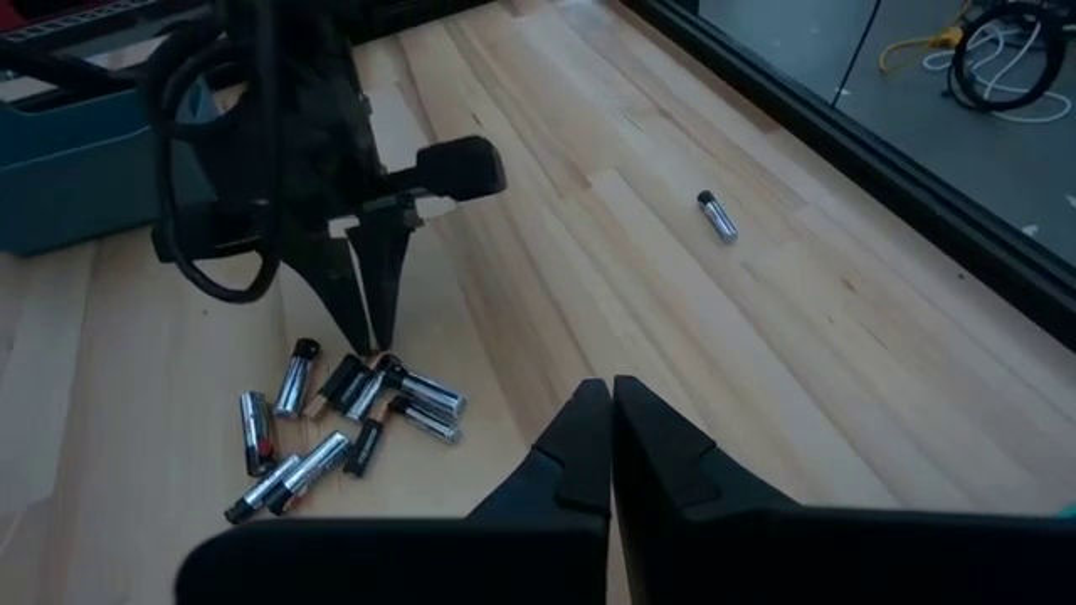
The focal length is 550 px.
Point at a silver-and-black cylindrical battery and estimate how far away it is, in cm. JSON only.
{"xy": [296, 377], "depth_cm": 31.6}
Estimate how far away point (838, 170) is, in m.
0.38
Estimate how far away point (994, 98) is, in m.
1.63
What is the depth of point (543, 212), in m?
0.39
